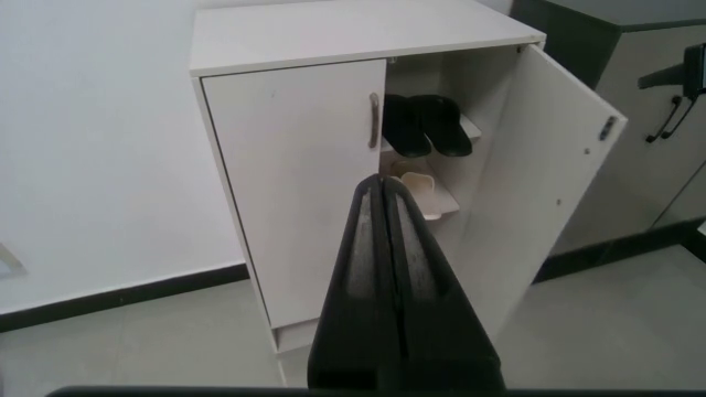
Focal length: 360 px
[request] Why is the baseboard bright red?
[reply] The baseboard isn't red; it's black.
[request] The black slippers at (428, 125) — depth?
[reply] 74.8 cm
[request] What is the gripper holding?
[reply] nothing
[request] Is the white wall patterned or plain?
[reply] plain
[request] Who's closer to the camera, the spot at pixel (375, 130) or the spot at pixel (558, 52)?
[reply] the spot at pixel (375, 130)
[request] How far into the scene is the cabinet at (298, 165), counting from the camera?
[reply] 57.4 cm
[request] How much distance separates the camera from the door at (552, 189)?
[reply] 60.8 cm
